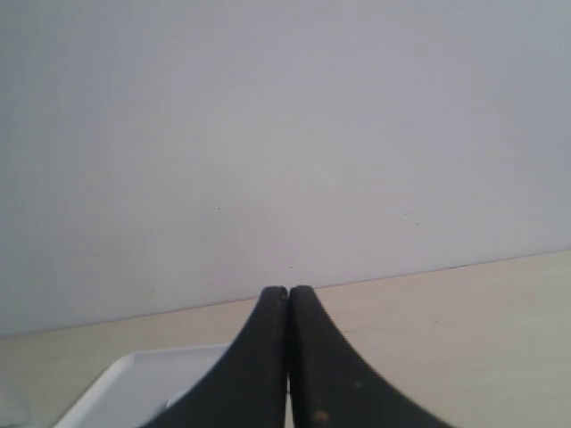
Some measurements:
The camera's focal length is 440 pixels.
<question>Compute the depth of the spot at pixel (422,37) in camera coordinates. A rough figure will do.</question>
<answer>Depth: 22 in.</answer>
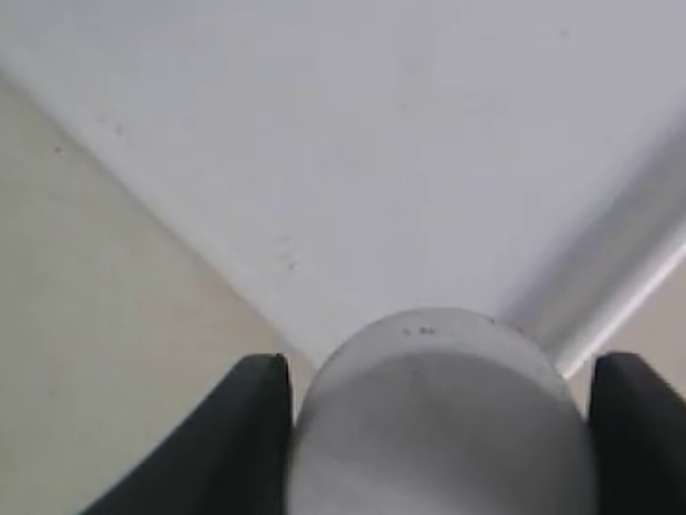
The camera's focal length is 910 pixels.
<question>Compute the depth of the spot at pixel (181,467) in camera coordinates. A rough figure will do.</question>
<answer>Depth: 4 in.</answer>
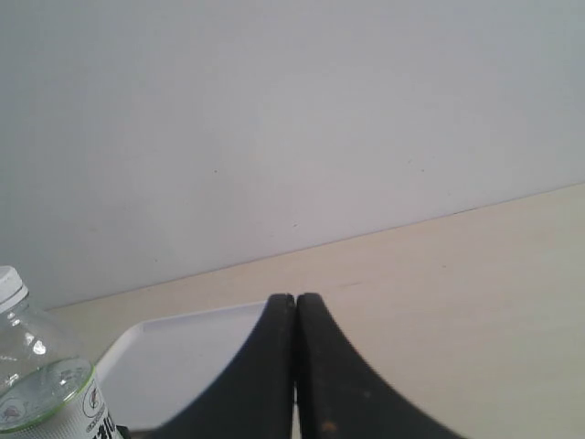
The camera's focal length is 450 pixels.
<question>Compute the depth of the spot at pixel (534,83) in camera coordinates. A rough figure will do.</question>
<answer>Depth: 23 in.</answer>
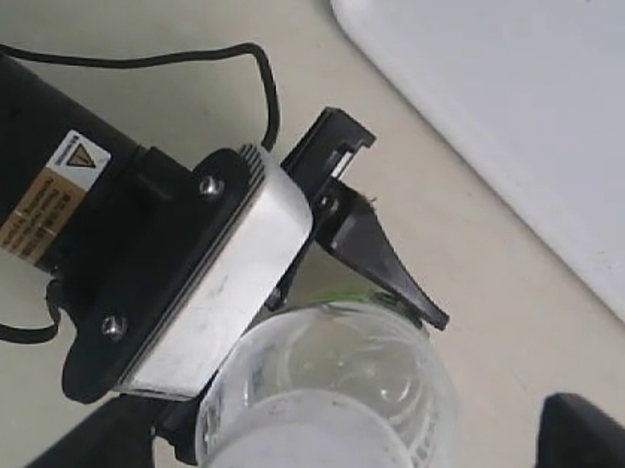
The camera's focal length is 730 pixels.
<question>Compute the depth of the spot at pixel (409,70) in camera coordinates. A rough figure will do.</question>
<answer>Depth: 14 in.</answer>
